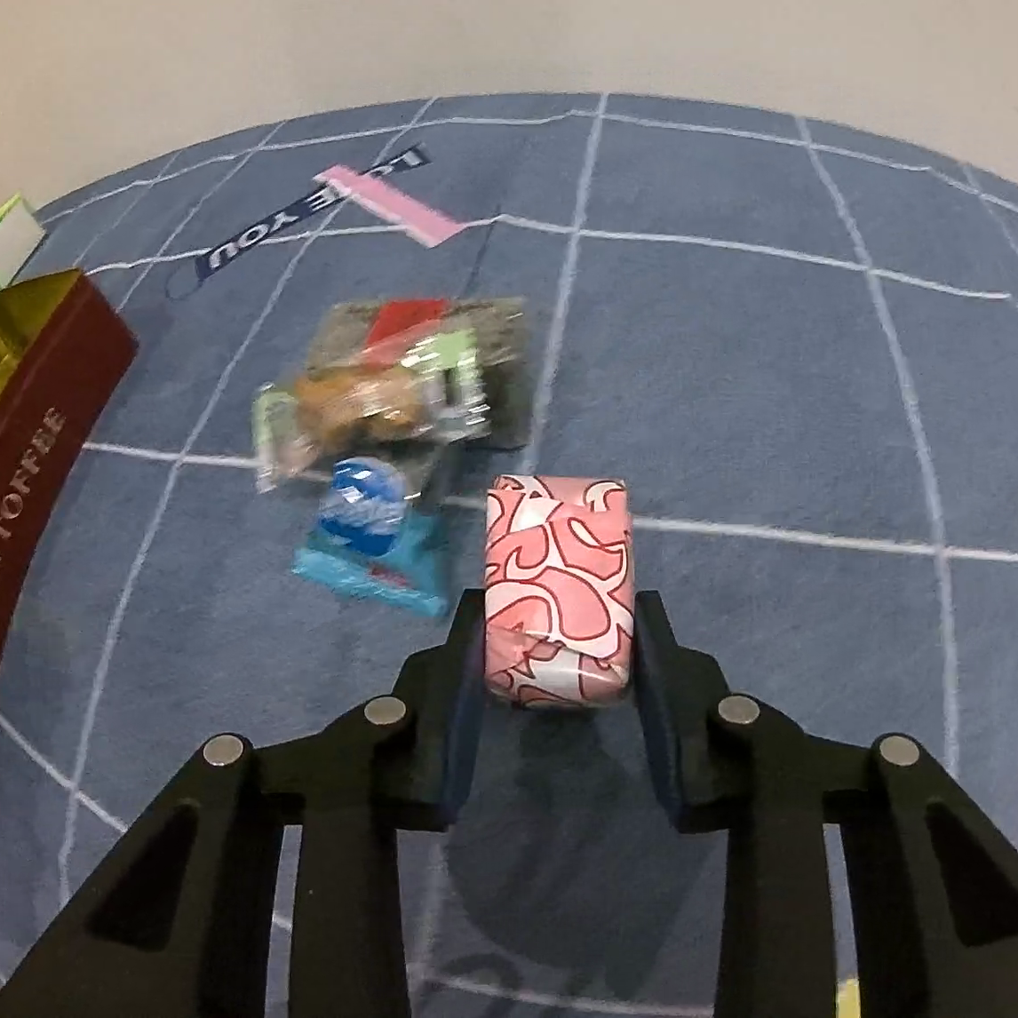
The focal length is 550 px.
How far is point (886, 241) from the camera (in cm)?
20.7
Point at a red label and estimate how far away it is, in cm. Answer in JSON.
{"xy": [413, 319], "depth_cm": 13.9}
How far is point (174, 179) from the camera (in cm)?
30.5
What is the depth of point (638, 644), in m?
0.10
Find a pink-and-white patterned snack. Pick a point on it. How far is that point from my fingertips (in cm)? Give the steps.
Where the fingertips would meet: pixel (564, 618), depth ≈ 12.9 cm
Pink-and-white patterned snack: pixel (558, 575), depth ≈ 11.0 cm
Ahead = object depth - fingertip depth = 11.0 - 12.9 = -1.9 cm
Right of the fingertips ≈ -0.1 cm
Down from the fingertips ≈ -1.5 cm
Total distance = sqrt(ahead^2 + right^2 + down^2) = sqrt((-1.9)^2 + (-0.1)^2 + (-1.5)^2) = 2.4 cm
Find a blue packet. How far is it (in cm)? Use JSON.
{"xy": [376, 539], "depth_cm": 12.3}
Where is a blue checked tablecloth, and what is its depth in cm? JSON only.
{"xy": [829, 415], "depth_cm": 15.8}
